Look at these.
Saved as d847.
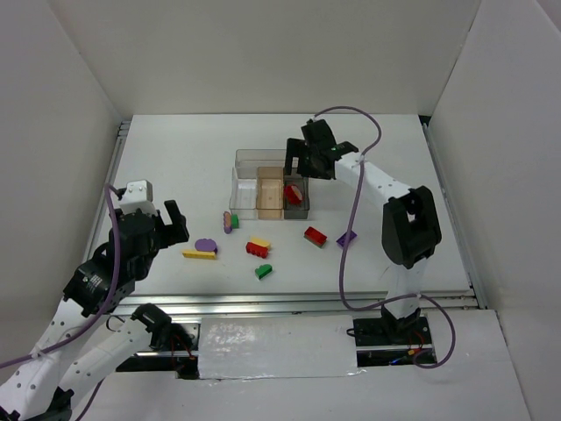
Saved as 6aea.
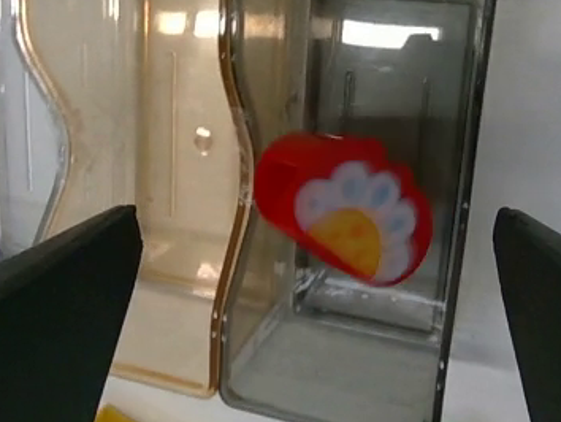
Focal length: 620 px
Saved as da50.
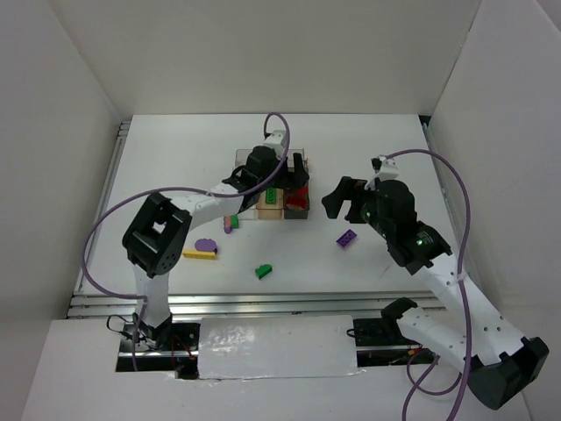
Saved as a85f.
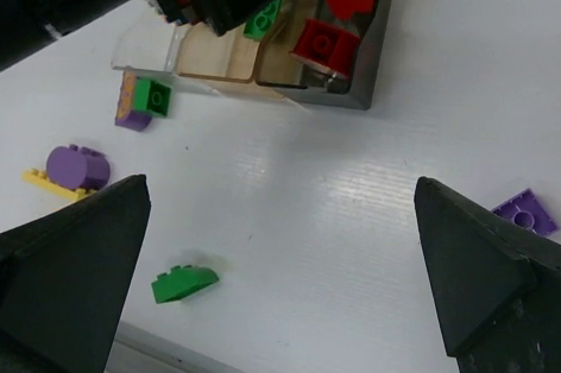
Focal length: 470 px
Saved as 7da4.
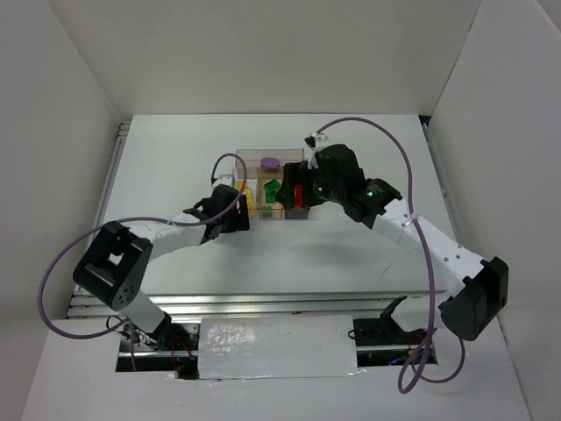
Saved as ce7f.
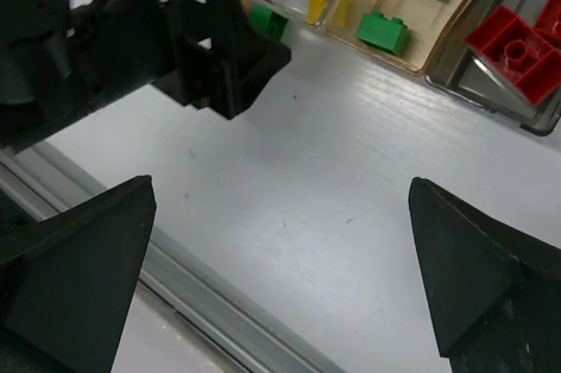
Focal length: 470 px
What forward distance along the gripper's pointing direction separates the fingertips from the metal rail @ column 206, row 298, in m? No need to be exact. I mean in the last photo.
Around 0.08 meters forward.
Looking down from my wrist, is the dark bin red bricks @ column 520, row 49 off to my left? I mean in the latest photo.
no
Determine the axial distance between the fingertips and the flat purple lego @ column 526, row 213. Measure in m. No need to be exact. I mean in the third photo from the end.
I'd say 0.07 meters.
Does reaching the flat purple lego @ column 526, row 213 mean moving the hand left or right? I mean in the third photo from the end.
I'm going with right.
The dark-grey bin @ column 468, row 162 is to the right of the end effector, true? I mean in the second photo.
yes
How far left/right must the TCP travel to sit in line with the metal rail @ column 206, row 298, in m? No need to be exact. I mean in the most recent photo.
Best guess: 0.08 meters to the left.
